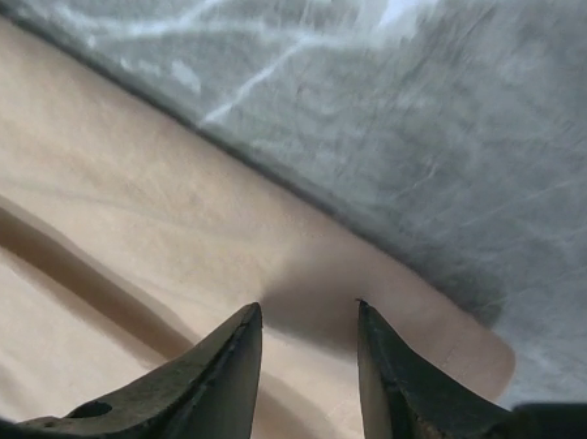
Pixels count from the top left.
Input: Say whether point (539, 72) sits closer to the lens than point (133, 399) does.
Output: no
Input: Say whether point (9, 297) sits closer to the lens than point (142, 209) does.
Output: no
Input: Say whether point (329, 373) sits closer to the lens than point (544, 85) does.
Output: no
